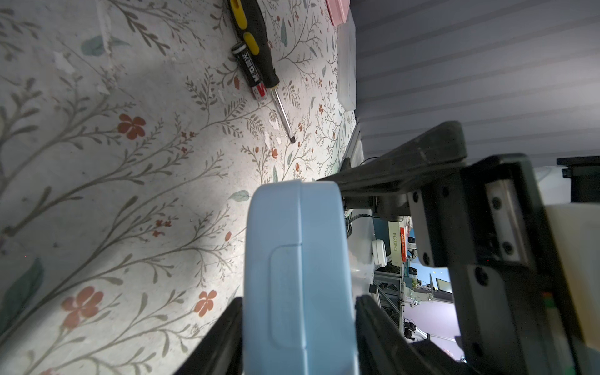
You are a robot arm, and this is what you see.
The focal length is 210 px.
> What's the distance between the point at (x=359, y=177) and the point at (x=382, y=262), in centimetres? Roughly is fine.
Around 81 cm.
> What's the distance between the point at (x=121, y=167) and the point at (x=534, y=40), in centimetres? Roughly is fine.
Around 72 cm.
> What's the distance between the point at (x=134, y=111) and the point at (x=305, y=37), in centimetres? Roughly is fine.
Around 29 cm.
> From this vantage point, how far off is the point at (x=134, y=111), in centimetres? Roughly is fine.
I'd say 12 cm.
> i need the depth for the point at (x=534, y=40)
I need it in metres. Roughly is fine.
That's 0.43 m.
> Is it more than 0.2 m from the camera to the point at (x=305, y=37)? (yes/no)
yes
